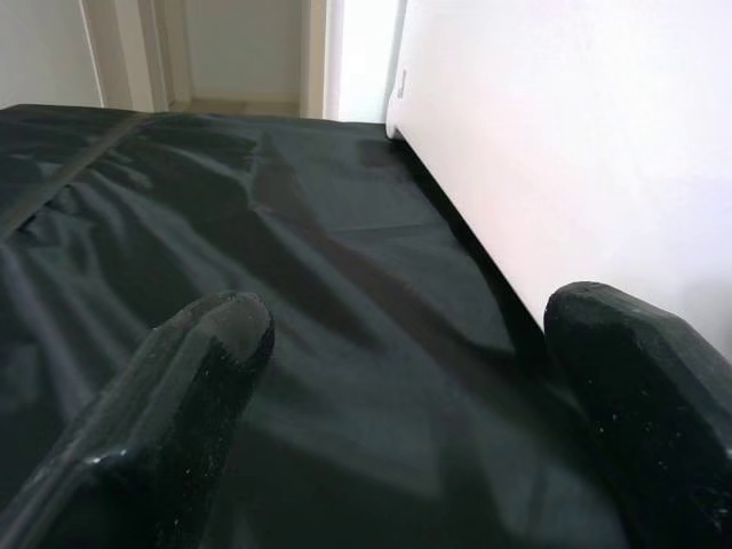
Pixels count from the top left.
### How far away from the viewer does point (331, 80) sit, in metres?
Approximately 0.68 m.

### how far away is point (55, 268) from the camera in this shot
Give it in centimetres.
It's roughly 27 cm from the lens.

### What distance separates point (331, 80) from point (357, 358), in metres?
I get 0.56 m.

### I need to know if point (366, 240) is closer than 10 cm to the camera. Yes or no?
No

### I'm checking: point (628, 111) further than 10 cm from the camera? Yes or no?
Yes

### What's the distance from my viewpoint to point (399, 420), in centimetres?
Its depth is about 18 cm.

